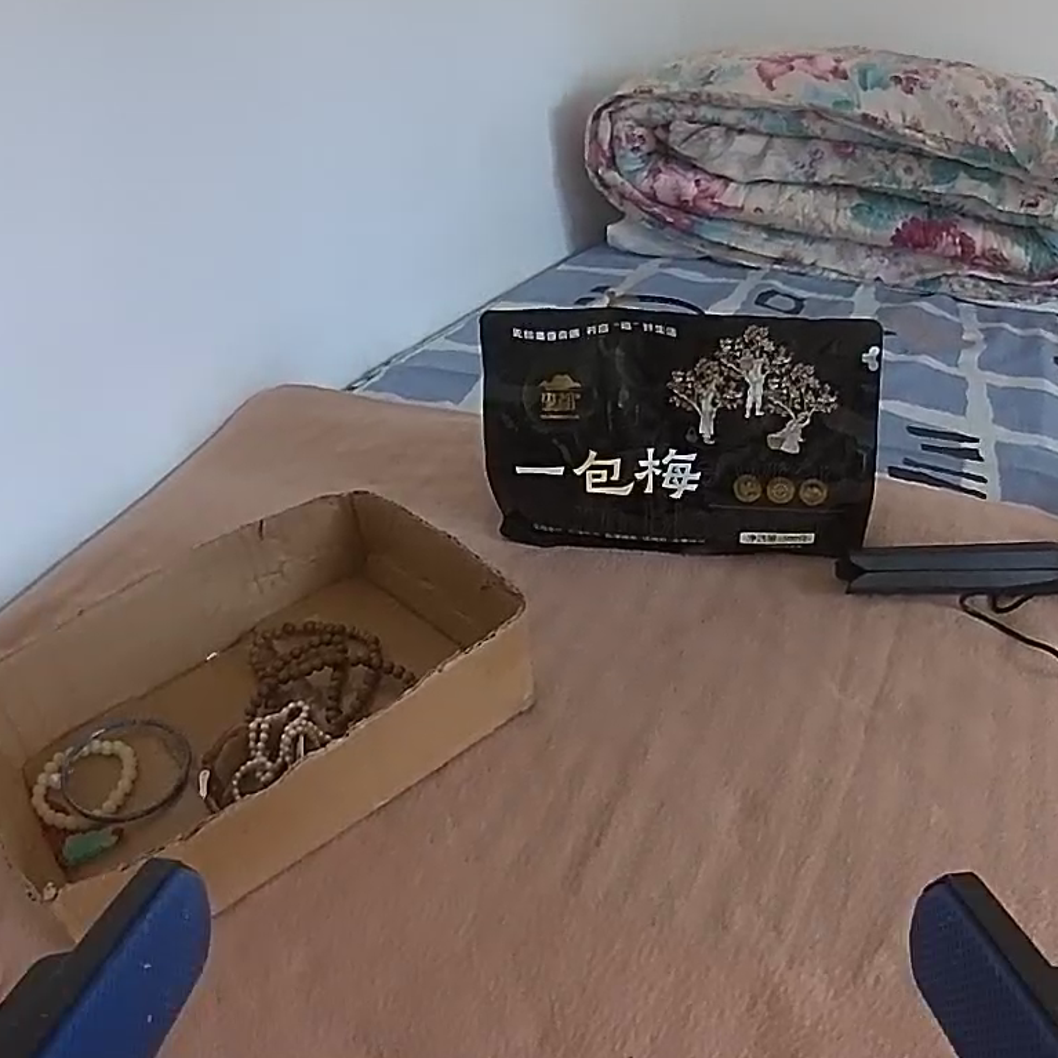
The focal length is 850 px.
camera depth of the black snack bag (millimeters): 491
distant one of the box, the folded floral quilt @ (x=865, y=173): folded floral quilt
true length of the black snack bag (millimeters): 235
